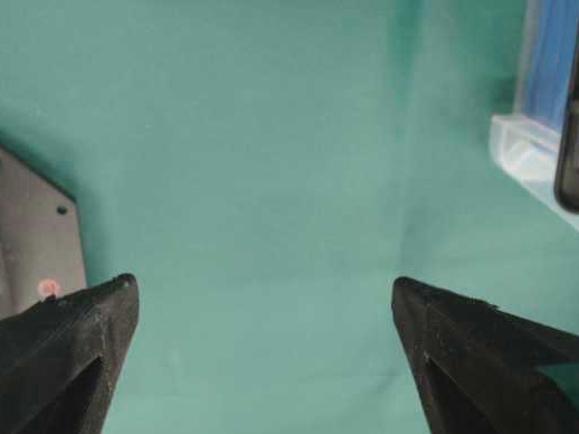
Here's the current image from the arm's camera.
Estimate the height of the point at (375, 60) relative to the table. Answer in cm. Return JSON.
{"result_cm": 0.0}
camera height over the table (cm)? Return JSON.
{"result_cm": 37.5}
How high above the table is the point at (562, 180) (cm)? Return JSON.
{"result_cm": 9.6}
